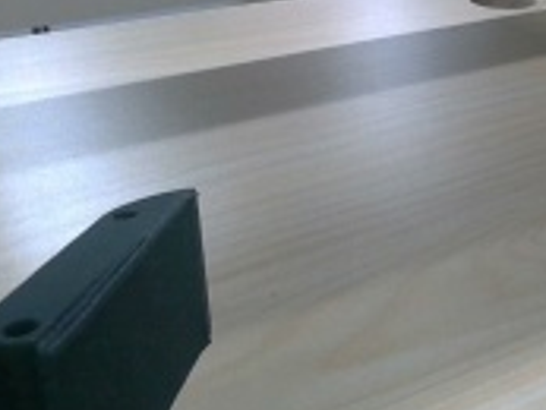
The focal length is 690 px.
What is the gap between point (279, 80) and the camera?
1.127 ft

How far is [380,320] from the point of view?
189 millimetres

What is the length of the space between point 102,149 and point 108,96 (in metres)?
0.059

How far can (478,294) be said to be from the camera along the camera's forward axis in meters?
0.192

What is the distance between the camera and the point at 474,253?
0.208 m

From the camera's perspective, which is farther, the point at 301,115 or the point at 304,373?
the point at 301,115

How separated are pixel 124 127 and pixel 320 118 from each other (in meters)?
0.084

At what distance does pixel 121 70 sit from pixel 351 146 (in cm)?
15.2

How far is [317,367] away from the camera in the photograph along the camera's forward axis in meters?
0.178

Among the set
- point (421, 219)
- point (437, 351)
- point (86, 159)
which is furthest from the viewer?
point (86, 159)

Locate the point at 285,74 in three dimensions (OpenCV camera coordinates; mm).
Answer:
(7, -66, 350)

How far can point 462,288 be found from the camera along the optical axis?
0.641 ft

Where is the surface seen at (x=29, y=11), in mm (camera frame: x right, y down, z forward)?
(-464, -383, 1456)

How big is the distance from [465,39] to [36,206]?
0.235m

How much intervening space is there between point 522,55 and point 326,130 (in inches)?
5.12

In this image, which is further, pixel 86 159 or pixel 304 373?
pixel 86 159

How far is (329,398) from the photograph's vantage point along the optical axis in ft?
0.554

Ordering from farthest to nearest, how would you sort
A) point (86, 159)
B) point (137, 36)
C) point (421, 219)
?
point (137, 36), point (86, 159), point (421, 219)

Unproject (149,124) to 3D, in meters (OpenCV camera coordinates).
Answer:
(-0.052, -0.035, 0.316)

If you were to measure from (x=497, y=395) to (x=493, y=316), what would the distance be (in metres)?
0.028

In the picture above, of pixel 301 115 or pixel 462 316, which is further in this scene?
pixel 301 115

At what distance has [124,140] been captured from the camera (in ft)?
1.000

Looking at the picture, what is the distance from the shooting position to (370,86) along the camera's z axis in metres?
0.329
